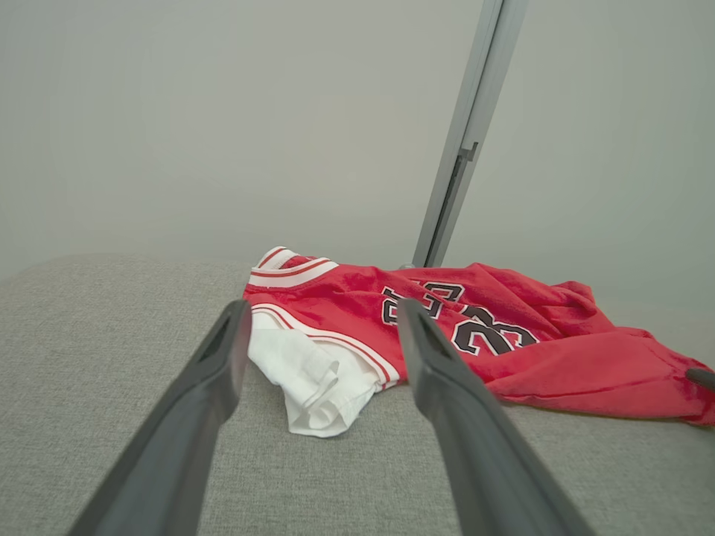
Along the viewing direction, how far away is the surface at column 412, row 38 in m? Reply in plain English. The surface at column 412, row 38 sits 0.610m from the camera.
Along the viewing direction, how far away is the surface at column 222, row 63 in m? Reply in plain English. The surface at column 222, row 63 sits 0.592m from the camera.
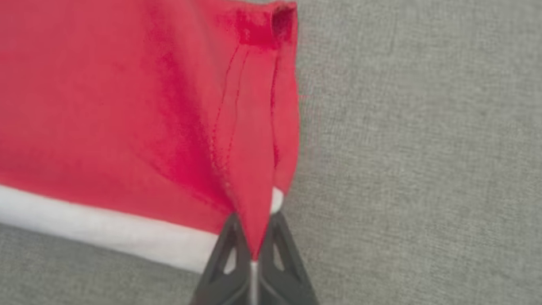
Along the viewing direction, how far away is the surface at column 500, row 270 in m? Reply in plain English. The surface at column 500, row 270 sits 0.146m from the camera.
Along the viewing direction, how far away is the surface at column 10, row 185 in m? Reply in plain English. The surface at column 10, row 185 sits 0.149m from the camera.
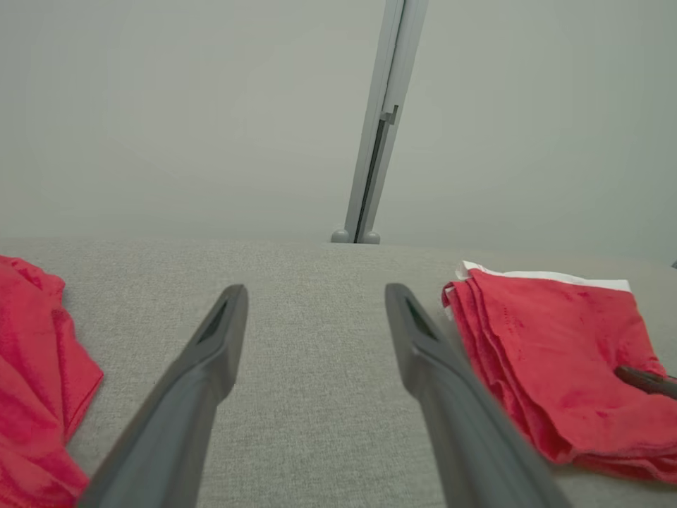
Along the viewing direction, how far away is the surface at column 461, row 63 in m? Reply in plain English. The surface at column 461, row 63 sits 0.649m from the camera.
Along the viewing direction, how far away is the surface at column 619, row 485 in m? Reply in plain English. The surface at column 619, row 485 sits 0.190m from the camera.
